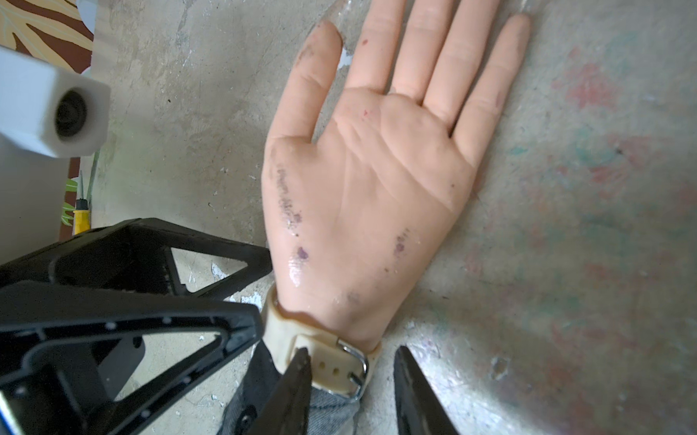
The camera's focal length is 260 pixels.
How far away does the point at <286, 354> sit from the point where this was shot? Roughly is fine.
Around 10 cm

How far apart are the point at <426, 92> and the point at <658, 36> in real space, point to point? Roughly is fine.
Around 8 cm

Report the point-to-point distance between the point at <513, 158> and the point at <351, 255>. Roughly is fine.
Around 8 cm

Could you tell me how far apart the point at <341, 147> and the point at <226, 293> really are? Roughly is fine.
Around 12 cm

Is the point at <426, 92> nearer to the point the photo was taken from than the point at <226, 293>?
Yes

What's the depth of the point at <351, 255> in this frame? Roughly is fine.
Around 10 cm

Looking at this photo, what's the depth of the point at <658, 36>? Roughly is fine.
Around 8 cm

